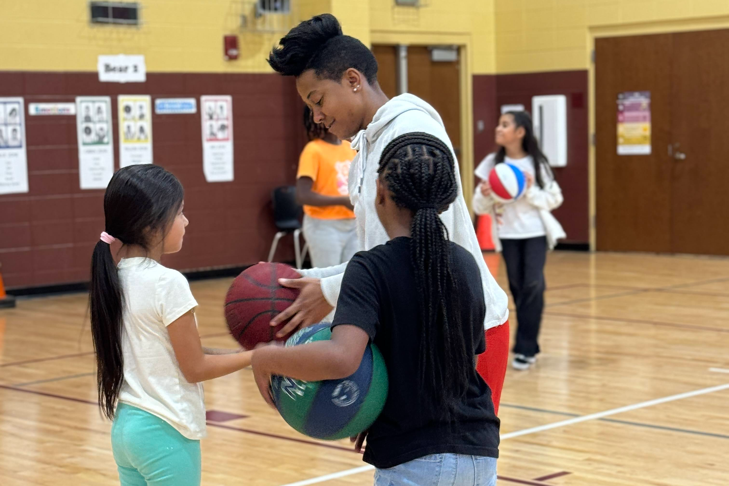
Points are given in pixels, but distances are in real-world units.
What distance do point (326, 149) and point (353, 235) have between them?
481mm

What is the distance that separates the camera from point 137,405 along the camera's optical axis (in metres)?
2.23

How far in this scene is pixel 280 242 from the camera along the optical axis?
32.9 feet

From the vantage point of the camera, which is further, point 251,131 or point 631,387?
point 251,131

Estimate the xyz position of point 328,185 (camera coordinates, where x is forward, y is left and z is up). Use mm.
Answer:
(5543, 193, 303)

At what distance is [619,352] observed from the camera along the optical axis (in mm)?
5922

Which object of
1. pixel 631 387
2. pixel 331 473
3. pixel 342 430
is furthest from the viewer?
pixel 631 387

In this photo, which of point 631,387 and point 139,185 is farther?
point 631,387

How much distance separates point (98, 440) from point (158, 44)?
5515mm

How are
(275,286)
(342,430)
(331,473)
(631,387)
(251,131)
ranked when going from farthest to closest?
(251,131), (631,387), (331,473), (275,286), (342,430)

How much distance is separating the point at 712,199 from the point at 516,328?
472 centimetres

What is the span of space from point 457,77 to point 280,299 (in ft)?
31.2

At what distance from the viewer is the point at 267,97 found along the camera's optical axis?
9.89 metres

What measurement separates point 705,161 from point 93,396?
23.2 ft

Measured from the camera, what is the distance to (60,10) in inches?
333

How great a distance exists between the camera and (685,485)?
348cm

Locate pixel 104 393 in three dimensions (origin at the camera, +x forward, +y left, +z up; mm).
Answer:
(2285, 572, -331)

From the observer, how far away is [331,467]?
12.4 feet

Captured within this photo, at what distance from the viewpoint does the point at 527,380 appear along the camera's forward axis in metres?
5.29

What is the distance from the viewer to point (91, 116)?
8797mm

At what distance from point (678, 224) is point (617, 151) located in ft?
3.30

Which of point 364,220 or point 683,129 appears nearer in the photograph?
point 364,220

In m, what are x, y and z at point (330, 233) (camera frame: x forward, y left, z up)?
(5.51, 0.18, 0.05)
